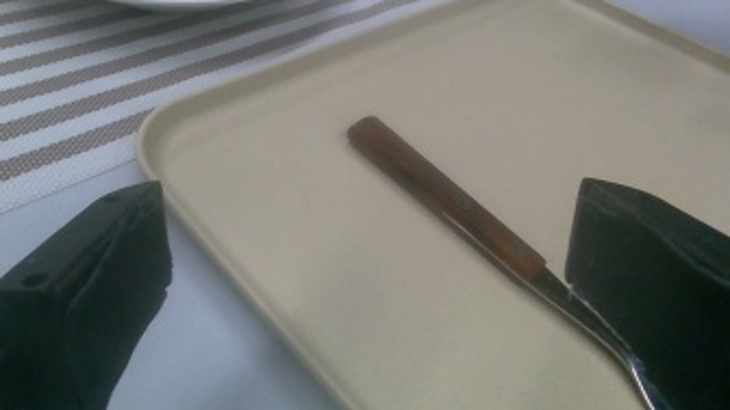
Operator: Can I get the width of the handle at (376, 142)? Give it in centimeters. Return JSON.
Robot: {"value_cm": 1.5}
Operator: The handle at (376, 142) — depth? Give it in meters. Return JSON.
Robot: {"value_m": 0.209}
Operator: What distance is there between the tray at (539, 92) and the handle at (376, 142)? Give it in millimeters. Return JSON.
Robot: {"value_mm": 128}
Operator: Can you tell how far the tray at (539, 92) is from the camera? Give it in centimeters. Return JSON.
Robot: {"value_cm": 27.5}
